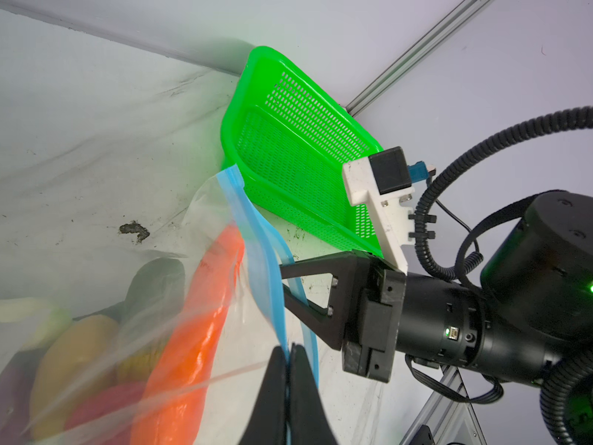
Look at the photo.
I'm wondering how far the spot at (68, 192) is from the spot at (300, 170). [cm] Around 36.9 cm, point to point.
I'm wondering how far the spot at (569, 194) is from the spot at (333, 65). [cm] Around 56.5 cm, point to point.
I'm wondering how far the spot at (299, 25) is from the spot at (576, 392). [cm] Around 56.6 cm, point to point.
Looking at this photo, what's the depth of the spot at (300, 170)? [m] Its depth is about 0.521 m.
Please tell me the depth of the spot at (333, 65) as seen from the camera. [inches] It's 23.6 in away.
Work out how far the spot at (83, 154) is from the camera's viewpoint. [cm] Around 29.1 cm.
